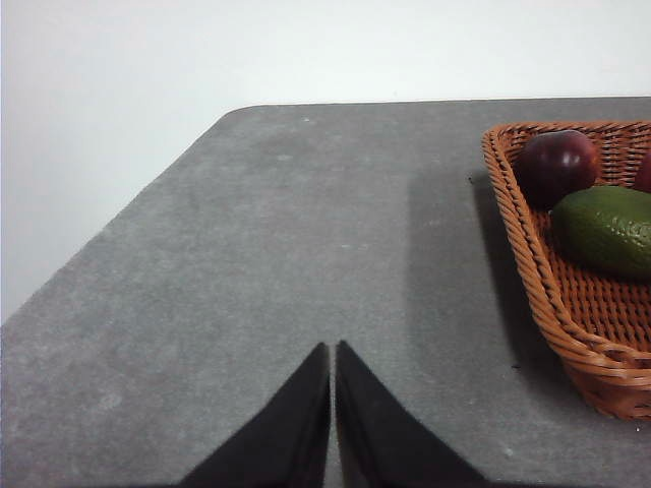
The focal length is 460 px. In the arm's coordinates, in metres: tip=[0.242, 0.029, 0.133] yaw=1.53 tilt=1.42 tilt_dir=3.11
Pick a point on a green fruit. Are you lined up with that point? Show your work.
Green fruit: pixel (608, 229)
Where the gripper would land if lowered vertically: below the image
Offset right in the image ≈ 0.162 m
Offset up in the image ≈ 0.158 m
Image right, in the arm's axes = (cos(yaw), sin(yaw)) = (cos(1.53), sin(1.53)) = (0.041, 0.999)
Image up, in the arm's axes = (-sin(yaw), cos(yaw)) = (-0.999, 0.041)
Move = offset right * image right + offset up * image up = 0.162 * (0.041, 0.999) + 0.158 * (-0.999, 0.041) = (-0.151, 0.168) m
Goal = tip + move = (0.242, 0.029) + (-0.151, 0.168) = (0.091, 0.197) m
Length of the move = sqrt((-0.151)^2 + 0.168^2) = 0.226 m
Lined up (within 0.02 m)? 0.226 >= 0.02, so no
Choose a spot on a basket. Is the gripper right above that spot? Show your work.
Basket: pixel (528, 254)
Where the gripper would land if lowered vertically: below the image
Offset right in the image ≈ 0.099 m
Offset up in the image ≈ 0.121 m
Image right, in the arm's axes = (cos(yaw), sin(yaw)) = (cos(1.53), sin(1.53)) = (0.041, 0.999)
Image up, in the arm's axes = (-sin(yaw), cos(yaw)) = (-0.999, 0.041)
Move = offset right * image right + offset up * image up = 0.099 * (0.041, 0.999) + 0.121 * (-0.999, 0.041) = (-0.117, 0.104) m
Goal = tip + move = (0.242, 0.029) + (-0.117, 0.104) = (0.125, 0.133) m
Length of the move = sqrt((-0.117)^2 + 0.104^2) = 0.157 m
Lined up (within 0.02 m)? 0.157 >= 0.02, so no
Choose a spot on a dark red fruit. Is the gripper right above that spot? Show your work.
Dark red fruit: pixel (556, 166)
Where the gripper would land if lowered vertically: below the image
Offset right in the image ≈ 0.165 m
Offset up in the image ≈ 0.244 m
Image right, in the arm's axes = (cos(yaw), sin(yaw)) = (cos(1.53), sin(1.53)) = (0.041, 0.999)
Image up, in the arm's axes = (-sin(yaw), cos(yaw)) = (-0.999, 0.041)
Move = offset right * image right + offset up * image up = 0.165 * (0.041, 0.999) + 0.244 * (-0.999, 0.041) = (-0.237, 0.175) m
Goal = tip + move = (0.242, 0.029) + (-0.237, 0.175) = (0.005, 0.204) m
Length of the move = sqrt((-0.237)^2 + 0.175^2) = 0.295 m
Lined up (within 0.02 m)? 0.295 >= 0.02, so no
